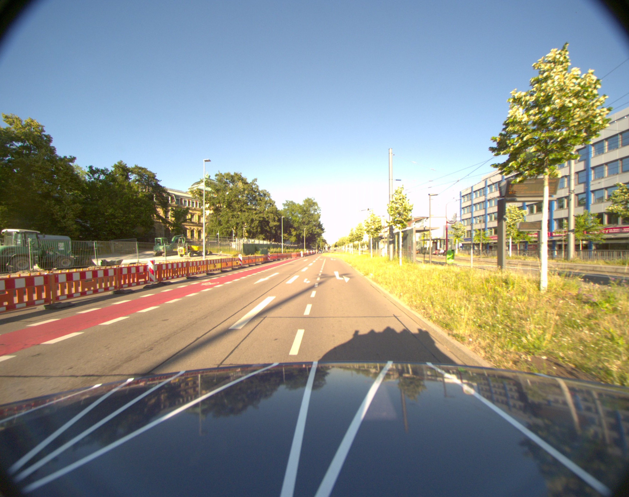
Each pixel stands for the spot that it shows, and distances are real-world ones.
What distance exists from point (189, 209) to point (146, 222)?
45504mm

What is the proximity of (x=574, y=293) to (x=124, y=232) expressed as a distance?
46.9 metres

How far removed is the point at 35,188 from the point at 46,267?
66.4 feet

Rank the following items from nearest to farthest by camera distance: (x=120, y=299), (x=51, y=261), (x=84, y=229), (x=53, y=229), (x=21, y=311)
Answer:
1. (x=21, y=311)
2. (x=120, y=299)
3. (x=51, y=261)
4. (x=53, y=229)
5. (x=84, y=229)

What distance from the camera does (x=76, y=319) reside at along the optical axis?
237 inches

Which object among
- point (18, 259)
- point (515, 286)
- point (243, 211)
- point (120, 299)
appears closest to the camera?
point (515, 286)

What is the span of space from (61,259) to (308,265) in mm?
18565

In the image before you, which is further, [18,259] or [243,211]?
[243,211]

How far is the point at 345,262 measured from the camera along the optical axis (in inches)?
941

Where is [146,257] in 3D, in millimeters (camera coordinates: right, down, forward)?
(-23060, 857, 30024)

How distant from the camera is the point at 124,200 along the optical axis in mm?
33198

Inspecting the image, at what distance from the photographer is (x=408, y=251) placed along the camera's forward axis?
1722cm

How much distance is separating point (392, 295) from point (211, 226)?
70139 mm

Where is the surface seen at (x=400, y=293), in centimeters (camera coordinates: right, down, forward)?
(274, 136, 710)

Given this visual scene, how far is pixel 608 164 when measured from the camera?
3018 cm

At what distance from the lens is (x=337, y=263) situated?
79.4ft

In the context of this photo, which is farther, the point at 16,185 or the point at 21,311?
the point at 16,185

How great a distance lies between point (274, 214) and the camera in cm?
6254

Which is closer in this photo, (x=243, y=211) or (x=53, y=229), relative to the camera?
(x=53, y=229)

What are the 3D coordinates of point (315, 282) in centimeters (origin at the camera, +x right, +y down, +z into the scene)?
(1, 159, 1126)

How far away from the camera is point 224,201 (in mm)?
57062

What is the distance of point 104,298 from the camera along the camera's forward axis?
8650 millimetres

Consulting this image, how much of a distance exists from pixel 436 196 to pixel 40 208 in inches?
1903
